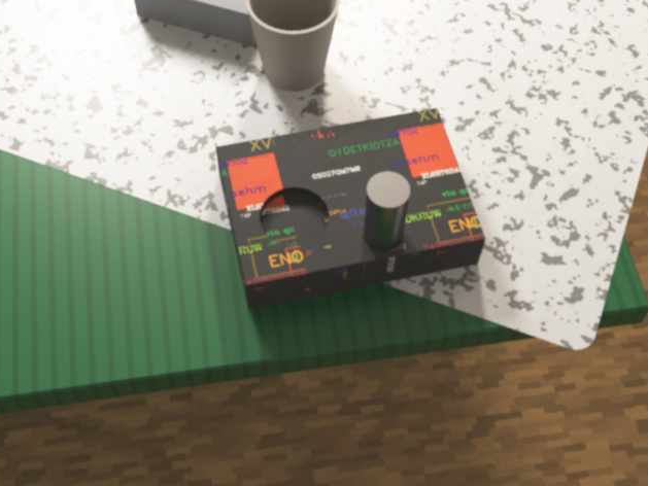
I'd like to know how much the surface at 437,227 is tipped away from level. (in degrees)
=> 0
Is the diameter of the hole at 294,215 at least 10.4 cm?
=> No.
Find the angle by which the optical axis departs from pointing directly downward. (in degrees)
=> 31
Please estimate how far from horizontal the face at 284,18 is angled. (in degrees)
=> 82
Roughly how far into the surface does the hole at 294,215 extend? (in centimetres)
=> 0.9
